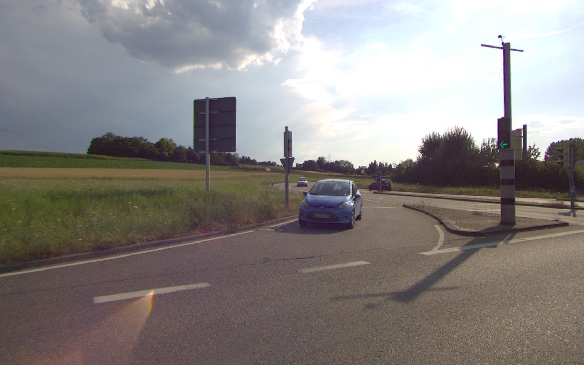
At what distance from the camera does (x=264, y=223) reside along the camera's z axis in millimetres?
10774

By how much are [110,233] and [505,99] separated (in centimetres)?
1346

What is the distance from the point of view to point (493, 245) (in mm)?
7977

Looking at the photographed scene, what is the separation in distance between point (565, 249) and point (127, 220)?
31.9ft

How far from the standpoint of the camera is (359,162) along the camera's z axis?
2413 inches

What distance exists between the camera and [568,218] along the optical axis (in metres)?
13.6

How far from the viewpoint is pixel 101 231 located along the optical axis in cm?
726

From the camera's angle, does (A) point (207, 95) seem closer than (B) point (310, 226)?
No

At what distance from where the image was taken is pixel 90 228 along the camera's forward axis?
698 cm

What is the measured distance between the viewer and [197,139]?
16507 millimetres

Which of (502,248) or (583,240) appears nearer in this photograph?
(502,248)

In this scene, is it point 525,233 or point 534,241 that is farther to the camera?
point 525,233

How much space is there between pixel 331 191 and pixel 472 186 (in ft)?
113

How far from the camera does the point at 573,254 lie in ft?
23.5

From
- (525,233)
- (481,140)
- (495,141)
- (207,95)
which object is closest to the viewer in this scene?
(525,233)

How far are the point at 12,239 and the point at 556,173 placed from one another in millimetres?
50706

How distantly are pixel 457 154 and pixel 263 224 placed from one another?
1941 inches

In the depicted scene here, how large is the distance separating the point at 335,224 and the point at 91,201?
7.45 m

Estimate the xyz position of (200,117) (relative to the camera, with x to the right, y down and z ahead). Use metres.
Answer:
(-4.47, -3.04, 16.55)

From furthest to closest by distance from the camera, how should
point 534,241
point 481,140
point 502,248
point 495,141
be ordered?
1. point 481,140
2. point 495,141
3. point 534,241
4. point 502,248

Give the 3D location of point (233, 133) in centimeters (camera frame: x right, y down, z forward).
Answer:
(-277, -220, 1608)

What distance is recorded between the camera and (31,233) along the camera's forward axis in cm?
618

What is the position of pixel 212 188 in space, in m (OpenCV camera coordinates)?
(-3.60, 0.26, 15.47)
